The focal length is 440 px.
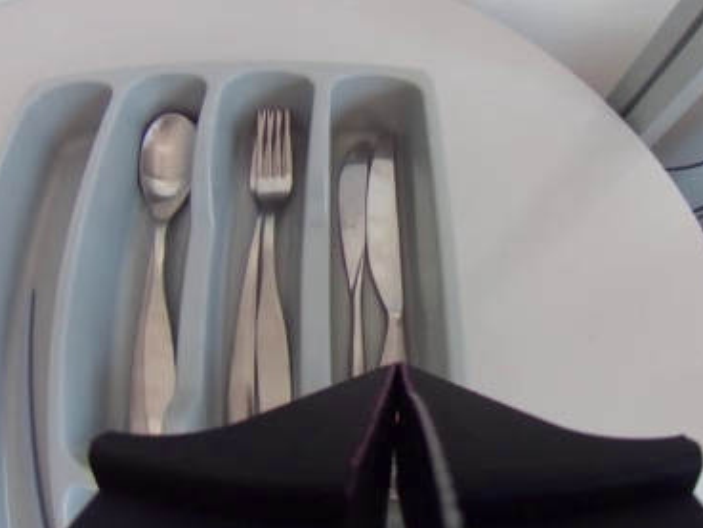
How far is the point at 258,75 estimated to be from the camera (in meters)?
0.24

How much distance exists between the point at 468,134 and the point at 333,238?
0.14 m

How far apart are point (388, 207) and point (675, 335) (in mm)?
236

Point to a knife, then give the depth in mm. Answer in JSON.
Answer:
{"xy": [384, 253], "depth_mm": 256}

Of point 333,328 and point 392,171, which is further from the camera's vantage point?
point 392,171

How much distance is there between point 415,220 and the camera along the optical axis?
0.25m

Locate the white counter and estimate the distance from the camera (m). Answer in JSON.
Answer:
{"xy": [574, 224], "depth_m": 0.286}

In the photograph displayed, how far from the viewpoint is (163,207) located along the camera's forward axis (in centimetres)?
25.3

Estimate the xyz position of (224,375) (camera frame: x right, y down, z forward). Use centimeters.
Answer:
(-6.9, 5.9, 22.0)

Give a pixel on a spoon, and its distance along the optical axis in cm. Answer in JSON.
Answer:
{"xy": [163, 152], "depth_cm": 25.1}

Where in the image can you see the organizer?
(10, 196)

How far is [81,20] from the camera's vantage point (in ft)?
1.12

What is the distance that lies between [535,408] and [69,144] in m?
0.37

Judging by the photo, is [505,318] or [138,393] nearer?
[138,393]

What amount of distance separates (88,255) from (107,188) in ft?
0.14

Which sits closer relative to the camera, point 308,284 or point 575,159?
point 308,284

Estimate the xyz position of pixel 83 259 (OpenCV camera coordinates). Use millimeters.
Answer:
(-140, -2, 194)

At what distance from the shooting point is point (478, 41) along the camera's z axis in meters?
0.36

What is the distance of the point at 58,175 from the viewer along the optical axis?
0.26 meters

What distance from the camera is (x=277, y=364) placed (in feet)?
0.75

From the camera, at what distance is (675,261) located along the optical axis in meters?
0.28

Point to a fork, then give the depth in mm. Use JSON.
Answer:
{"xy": [270, 150], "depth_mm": 265}
